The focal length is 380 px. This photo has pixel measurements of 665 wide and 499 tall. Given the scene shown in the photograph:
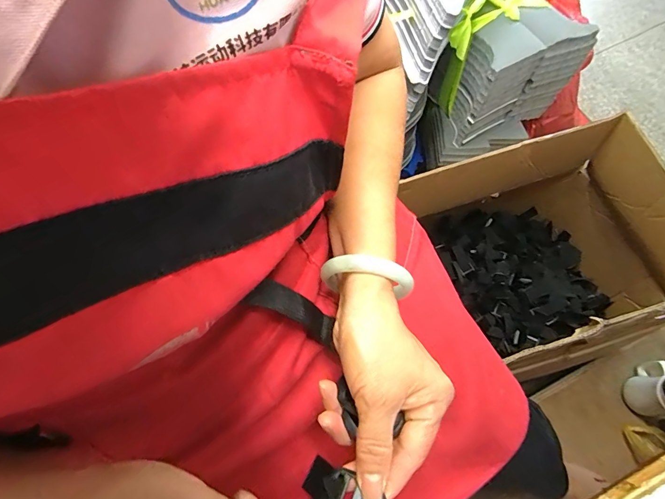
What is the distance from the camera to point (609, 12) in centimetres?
138.8

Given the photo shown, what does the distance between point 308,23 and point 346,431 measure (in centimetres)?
24.3

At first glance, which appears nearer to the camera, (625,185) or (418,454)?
(418,454)

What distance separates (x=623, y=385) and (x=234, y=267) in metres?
0.922

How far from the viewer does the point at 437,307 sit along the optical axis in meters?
0.393

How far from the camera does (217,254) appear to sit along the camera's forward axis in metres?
0.207

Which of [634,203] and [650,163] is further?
[634,203]

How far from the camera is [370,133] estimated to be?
0.983 feet

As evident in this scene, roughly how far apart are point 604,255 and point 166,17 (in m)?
0.980

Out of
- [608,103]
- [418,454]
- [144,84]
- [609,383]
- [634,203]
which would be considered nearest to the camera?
[144,84]

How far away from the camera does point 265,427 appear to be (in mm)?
313

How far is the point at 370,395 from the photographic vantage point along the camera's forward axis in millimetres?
225

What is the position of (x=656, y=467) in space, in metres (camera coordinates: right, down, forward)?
(0.238, 0.160, 0.266)

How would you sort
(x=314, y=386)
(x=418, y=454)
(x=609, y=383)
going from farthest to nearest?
(x=609, y=383)
(x=314, y=386)
(x=418, y=454)

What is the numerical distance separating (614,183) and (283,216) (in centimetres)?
79.5

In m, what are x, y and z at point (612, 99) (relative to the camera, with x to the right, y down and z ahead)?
(0.959, -0.513, 1.246)

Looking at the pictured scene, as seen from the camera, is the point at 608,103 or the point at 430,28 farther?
the point at 608,103

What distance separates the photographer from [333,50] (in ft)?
0.629

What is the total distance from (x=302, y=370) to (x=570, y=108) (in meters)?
0.992

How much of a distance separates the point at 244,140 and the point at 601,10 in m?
1.849

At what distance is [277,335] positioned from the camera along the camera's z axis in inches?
11.30

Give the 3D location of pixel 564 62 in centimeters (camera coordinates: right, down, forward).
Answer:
(46.4, -37.2, 73.1)

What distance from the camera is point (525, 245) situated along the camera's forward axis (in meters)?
0.860
